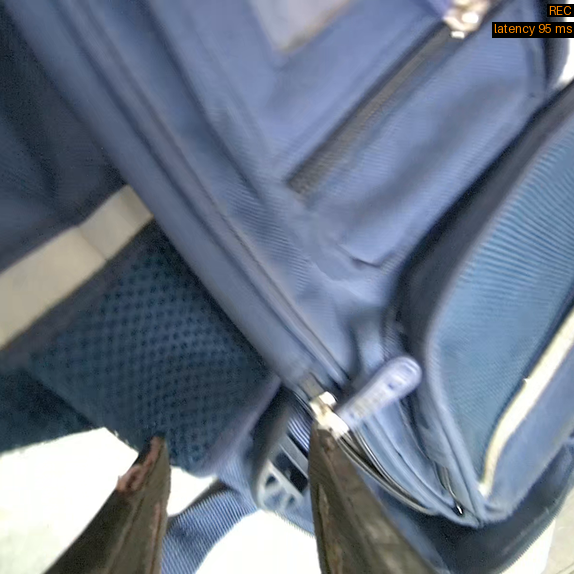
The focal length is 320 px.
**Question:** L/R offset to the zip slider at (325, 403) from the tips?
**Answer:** right: 2.9 cm

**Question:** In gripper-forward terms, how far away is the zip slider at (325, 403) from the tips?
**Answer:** around 1.5 cm

